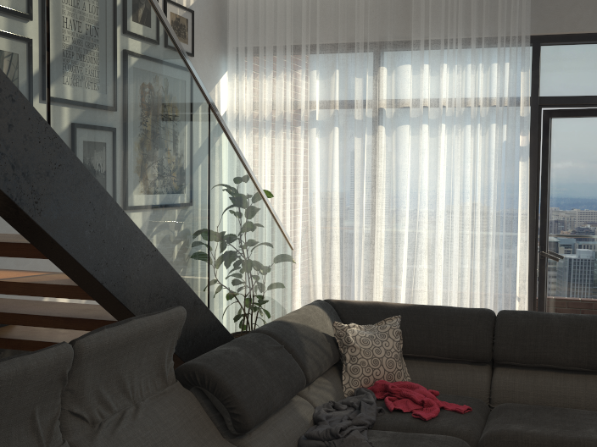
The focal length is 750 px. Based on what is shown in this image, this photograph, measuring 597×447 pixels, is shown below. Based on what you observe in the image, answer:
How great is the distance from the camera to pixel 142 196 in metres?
2.77

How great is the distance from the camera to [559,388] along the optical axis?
11.7 feet

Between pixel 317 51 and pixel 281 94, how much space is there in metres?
0.43

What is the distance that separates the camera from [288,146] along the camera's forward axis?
575 cm

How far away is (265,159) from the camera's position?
5911 millimetres

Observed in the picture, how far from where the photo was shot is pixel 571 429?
3.06 meters

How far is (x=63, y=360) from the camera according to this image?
6.74 feet

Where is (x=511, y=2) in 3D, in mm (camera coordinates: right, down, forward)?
(1488, -1542, 5167)

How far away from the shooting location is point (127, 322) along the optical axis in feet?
7.84

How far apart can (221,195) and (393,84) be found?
257 centimetres

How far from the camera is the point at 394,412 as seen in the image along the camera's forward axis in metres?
3.33

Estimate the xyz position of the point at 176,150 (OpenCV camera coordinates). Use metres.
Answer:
(-0.48, -0.29, 3.00)

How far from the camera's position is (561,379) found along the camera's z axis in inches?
141

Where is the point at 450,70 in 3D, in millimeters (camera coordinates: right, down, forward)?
(1093, -1099, 5342)

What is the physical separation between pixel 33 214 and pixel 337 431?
1.42 m

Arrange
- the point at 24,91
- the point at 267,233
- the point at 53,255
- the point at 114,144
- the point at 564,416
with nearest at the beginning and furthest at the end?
the point at 24,91, the point at 53,255, the point at 114,144, the point at 564,416, the point at 267,233

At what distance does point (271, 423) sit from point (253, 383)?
19 centimetres

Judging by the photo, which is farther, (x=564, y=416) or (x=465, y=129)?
(x=465, y=129)

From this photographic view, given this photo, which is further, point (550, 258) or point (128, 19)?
point (550, 258)

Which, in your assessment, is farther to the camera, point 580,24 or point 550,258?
point 550,258

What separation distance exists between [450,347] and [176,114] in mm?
1818

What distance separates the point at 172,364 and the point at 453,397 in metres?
1.50

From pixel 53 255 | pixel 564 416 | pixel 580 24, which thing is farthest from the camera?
pixel 580 24
